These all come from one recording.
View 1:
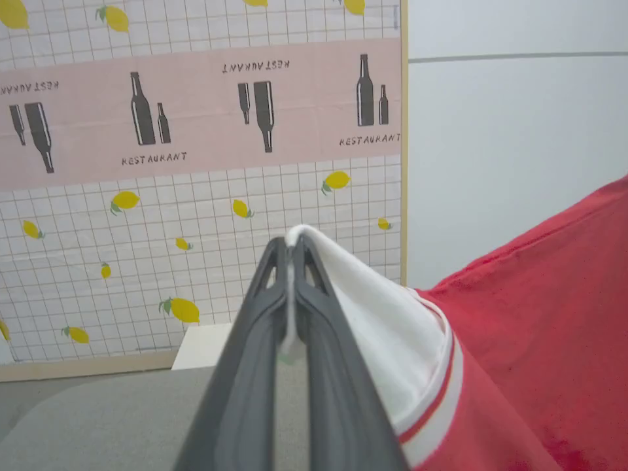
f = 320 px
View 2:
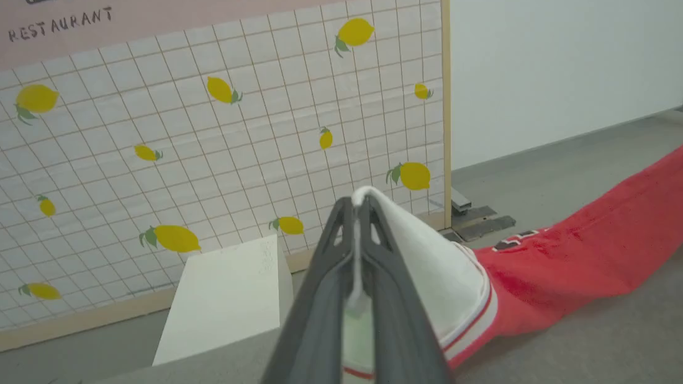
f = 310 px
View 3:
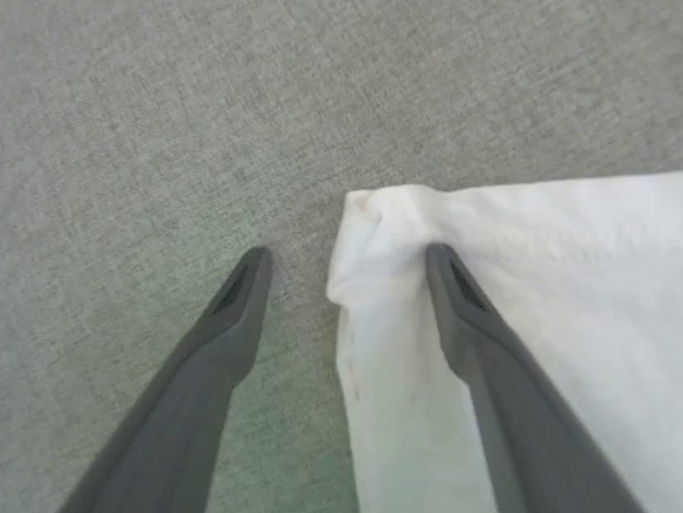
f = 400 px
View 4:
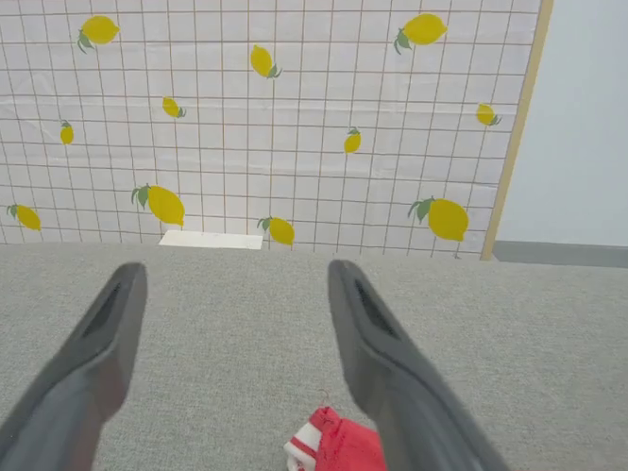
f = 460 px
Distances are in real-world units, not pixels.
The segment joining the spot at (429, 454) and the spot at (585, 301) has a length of 42.1cm.
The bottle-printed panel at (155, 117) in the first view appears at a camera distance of 77.7cm.
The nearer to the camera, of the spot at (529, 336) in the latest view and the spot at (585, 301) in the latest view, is the spot at (529, 336) in the latest view.
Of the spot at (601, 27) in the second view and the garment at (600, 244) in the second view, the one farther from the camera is the spot at (601, 27) in the second view.
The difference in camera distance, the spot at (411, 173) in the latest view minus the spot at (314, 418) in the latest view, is 72.1cm.
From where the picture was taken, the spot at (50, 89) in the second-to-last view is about 11.1cm away.
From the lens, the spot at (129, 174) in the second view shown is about 61.5cm away.
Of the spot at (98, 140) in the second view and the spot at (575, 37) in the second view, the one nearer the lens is the spot at (98, 140) in the second view.
